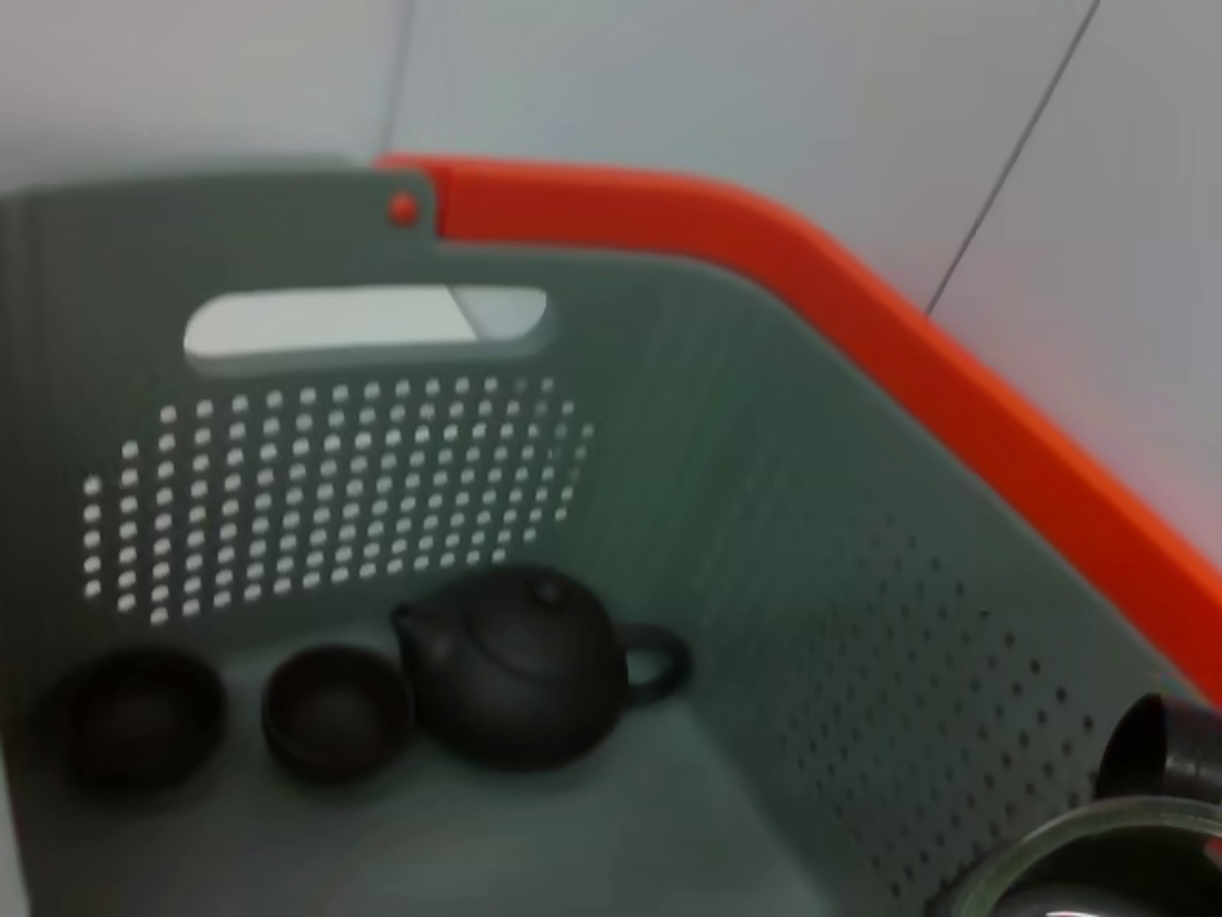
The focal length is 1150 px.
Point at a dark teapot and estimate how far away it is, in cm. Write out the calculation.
Position in the image: (516, 658)
Edge pixels: (518, 567), (576, 757)
Size in the image = √((576 - 518)² + (757 - 567)²) = 199 px
Real size ≈ 6.8 cm
Distance from the camera = focal length × real size / size in the image = 1150 × 6.8 / 199 = 39.3 cm
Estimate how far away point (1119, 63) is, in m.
0.308
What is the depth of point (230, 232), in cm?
29.5
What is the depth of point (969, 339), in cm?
35.3
